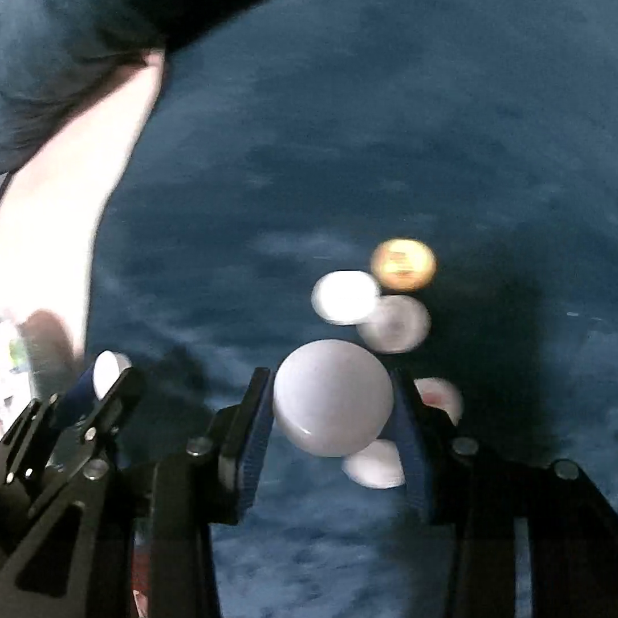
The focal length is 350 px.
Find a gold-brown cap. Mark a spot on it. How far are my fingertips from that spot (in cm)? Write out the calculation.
Where the fingertips would meet: pixel (329, 395), depth ~ 12.9 cm
Gold-brown cap: pixel (402, 264), depth ~ 19.2 cm
Ahead = object depth - fingertip depth = 19.2 - 12.9 = 6.3 cm
Right of the fingertips ~ 4.1 cm
Down from the fingertips ~ -5.5 cm
Distance = sqrt(ahead**2 + right**2 + down**2) = sqrt(6.3**2 + 4.1**2 + (-5.5)**2) = 9.3 cm
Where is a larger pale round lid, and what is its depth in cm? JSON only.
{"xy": [334, 397], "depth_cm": 10.4}
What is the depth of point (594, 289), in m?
0.16
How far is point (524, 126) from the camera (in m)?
0.19
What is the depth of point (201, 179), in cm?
27.5
